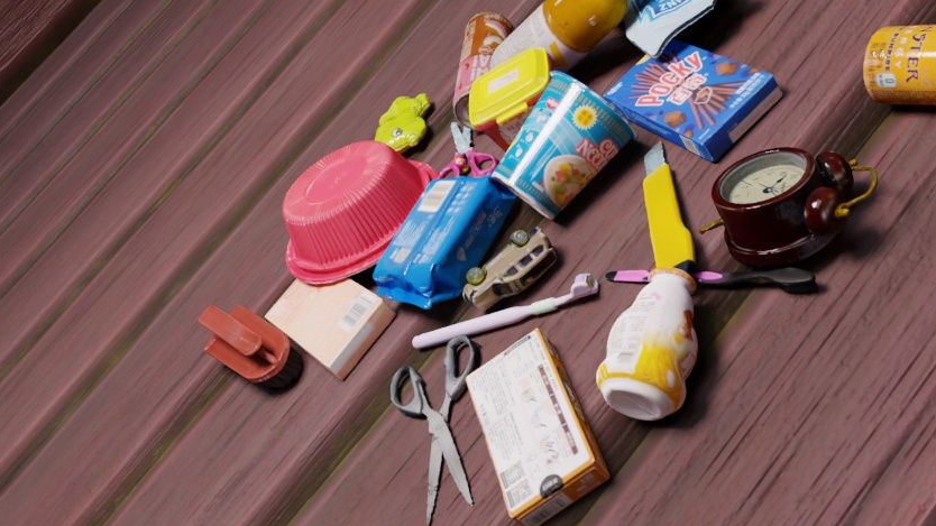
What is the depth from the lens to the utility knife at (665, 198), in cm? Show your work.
Edge pixels: (655, 144), (676, 267)
Physical size across the view ≈ 10.3 cm
Size in the image = sqrt((676 - 655)^2 + (267 - 144)^2) = 125 px
Focal length ≈ 1030 px
Depth = focal length * physical size / size in the image = 1030 * 10.3 / 125 = 84.9 cm
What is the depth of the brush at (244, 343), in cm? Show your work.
Edge pixels: (201, 314), (298, 379)
Physical size across the view ≈ 12.1 cm
Size in the image = sqrt((298 - 201)^2 + (379 - 314)^2) = 117 px
Depth = focal length * physical size / size in the image = 1030 * 12.1 / 117 = 106.5 cm
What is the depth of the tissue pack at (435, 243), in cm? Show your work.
Edge pixels: (486, 176), (402, 303)
Physical size across the view ≈ 14.6 cm
Size in the image = sqrt((486 - 402)^2 + (303 - 176)^2) = 152 px
Depth = focal length * physical size / size in the image = 1030 * 14.6 / 152 = 98.9 cm
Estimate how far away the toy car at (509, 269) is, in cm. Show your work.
Edge pixels: (474, 308), (546, 236)
Physical size across the view ≈ 8.9 cm
Size in the image = sqrt((546 - 474)^2 + (308 - 236)^2) = 102 px
Depth = focal length * physical size / size in the image = 1030 * 8.9 / 102 = 89.9 cm
